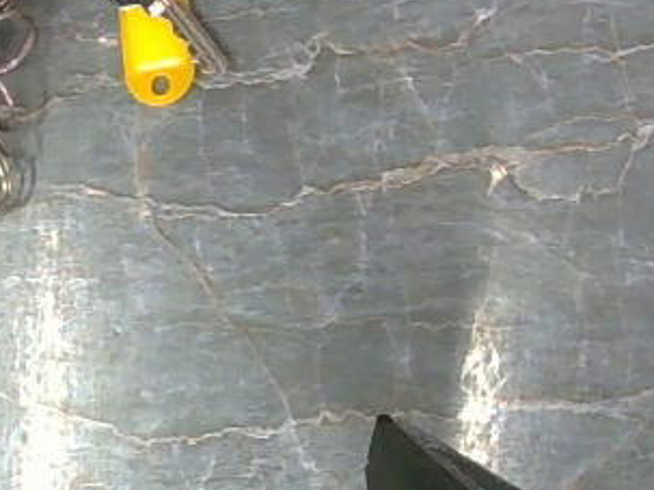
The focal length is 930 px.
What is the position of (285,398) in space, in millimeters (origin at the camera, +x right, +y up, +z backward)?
(-13, -47, -283)

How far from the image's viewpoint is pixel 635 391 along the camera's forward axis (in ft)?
0.916

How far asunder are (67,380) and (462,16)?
0.526 feet

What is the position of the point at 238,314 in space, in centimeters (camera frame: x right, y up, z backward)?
(-2.8, -2.1, -28.4)

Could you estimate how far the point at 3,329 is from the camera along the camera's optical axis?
288 millimetres

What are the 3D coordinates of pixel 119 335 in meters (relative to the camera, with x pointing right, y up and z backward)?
(-0.065, -0.028, -0.286)

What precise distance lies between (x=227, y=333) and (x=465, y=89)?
98 millimetres

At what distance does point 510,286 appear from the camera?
0.281 meters

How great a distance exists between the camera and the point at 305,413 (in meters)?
0.283

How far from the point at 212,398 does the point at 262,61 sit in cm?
10.3

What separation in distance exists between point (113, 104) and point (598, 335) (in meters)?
0.158

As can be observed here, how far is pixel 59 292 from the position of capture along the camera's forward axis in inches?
11.30

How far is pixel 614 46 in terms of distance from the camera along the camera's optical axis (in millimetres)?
282

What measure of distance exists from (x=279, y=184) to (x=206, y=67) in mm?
42

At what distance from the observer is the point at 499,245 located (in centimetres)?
28.2

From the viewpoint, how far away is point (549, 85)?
0.282 m

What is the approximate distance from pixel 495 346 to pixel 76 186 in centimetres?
13.5

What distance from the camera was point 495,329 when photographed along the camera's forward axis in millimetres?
281
